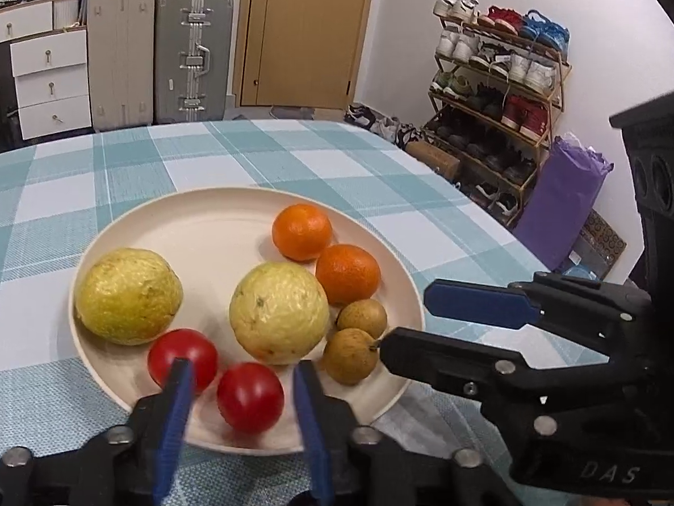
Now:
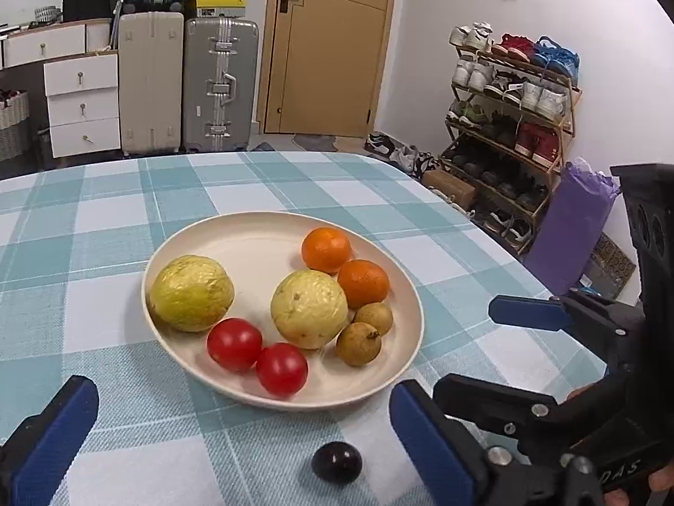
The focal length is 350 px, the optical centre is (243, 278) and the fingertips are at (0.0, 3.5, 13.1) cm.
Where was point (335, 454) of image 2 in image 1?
out of view
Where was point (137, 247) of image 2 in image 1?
[80, 236]
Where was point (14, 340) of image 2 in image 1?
out of view
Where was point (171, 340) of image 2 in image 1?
[106, 357]
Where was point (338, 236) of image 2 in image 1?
[316, 214]
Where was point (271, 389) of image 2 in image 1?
[230, 426]
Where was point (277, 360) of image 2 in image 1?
[236, 390]
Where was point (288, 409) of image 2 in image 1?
[255, 454]
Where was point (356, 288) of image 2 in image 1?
[340, 281]
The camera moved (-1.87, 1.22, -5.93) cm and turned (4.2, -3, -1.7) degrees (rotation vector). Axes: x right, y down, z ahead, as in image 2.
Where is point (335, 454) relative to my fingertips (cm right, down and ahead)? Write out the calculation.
In image 1: out of view, so can't triangulate
Estimated depth ≈ 17.8 cm
Right of the camera ≈ 5.3 cm
Down from the camera ≈ 10.2 cm
From the fingertips = (right, down, depth) - fingertips = (5.3, 10.2, 17.8) - (0.0, 3.5, 13.1) = (5.3, 6.7, 4.7) cm
Between the fingers? no
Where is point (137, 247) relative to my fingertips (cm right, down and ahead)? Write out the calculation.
In image 1: (80, 236)
Lens distortion: too large to triangulate
Estimated depth ≈ 35.9 cm
Right of the camera ≈ -11.2 cm
Down from the camera ≈ -3.2 cm
From the fingertips = (right, down, depth) - fingertips = (-11.2, -3.2, 35.9) - (0.0, 3.5, 13.1) = (-11.2, -6.7, 22.8) cm
Between the fingers? no
